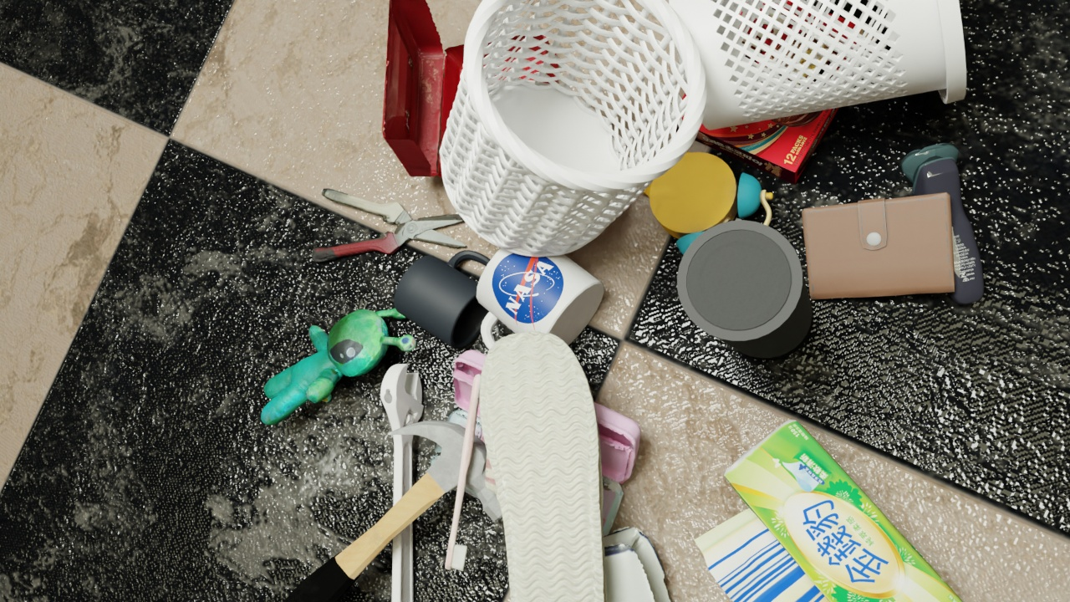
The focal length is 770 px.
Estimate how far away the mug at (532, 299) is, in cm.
76.1
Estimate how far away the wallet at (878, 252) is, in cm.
68.4
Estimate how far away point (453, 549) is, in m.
0.701
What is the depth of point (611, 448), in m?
0.730
